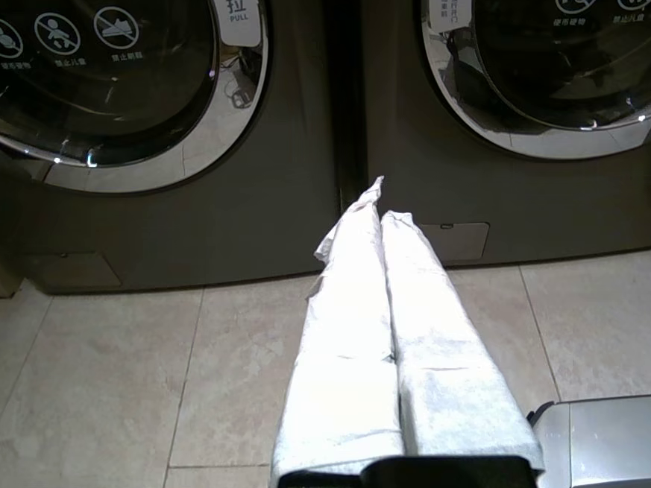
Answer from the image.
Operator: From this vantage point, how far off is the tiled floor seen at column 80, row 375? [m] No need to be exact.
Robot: ~0.96 metres.
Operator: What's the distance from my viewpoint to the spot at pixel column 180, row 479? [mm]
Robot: ~817 millimetres.
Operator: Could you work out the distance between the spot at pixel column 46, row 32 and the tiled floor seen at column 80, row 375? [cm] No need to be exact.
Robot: ~64 centimetres.
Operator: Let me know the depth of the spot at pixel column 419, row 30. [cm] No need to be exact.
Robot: ~64 centimetres.
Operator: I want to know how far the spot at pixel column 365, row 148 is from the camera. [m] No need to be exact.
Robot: ~0.83 metres.
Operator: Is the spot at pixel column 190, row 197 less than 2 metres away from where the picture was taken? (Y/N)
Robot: Y.
